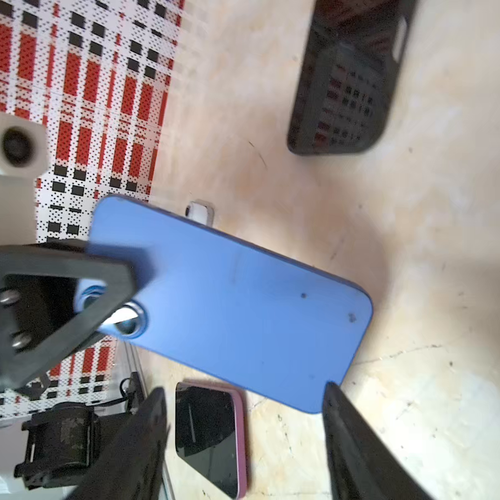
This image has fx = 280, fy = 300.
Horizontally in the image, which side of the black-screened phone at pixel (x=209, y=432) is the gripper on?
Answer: right
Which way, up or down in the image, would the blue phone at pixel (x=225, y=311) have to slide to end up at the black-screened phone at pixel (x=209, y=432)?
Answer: down
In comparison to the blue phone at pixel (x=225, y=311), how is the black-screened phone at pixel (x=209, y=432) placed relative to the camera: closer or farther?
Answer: farther
